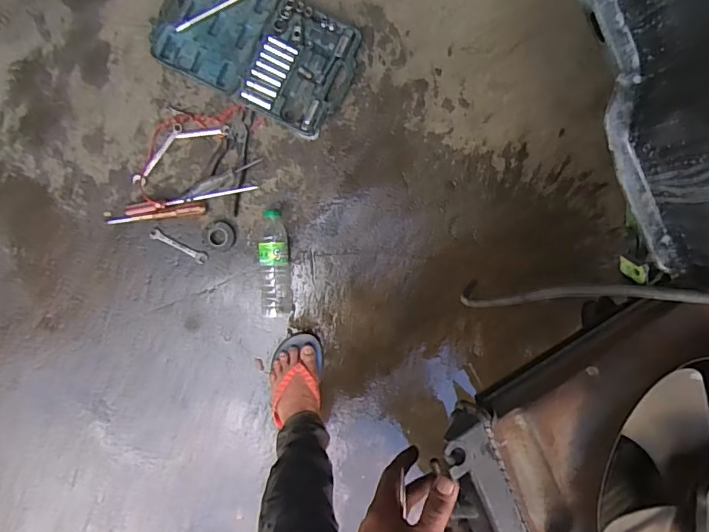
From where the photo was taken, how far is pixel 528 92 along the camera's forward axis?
1062mm

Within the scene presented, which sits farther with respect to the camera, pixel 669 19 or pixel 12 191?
pixel 12 191

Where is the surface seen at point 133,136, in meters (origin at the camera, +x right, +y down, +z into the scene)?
(-0.447, -0.262, 1.047)

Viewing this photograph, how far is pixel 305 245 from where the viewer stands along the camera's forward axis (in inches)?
42.29

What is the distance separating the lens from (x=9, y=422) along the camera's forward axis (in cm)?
105.1

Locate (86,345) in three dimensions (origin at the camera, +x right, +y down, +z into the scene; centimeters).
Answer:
(-53.8, 15.9, 104.2)

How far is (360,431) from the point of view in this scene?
107.5cm

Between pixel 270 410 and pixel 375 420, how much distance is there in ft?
0.728

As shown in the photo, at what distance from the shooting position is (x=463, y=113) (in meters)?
1.068

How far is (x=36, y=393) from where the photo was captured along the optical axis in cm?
103.6

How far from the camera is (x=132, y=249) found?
1.056 m

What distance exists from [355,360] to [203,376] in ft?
1.040

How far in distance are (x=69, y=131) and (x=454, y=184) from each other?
0.797 meters

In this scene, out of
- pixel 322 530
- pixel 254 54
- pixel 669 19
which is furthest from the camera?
pixel 254 54

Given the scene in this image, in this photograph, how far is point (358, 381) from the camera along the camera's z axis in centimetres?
107.9

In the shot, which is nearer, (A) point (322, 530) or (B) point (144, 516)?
(A) point (322, 530)

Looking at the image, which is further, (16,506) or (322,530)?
(16,506)

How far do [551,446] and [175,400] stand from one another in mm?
841

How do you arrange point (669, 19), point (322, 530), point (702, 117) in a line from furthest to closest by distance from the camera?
point (322, 530) > point (669, 19) > point (702, 117)

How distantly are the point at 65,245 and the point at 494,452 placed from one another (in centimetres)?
96.7

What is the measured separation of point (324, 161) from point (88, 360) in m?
0.626

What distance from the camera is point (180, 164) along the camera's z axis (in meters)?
1.059

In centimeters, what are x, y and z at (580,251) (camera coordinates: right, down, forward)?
(48.2, -3.1, 105.1)
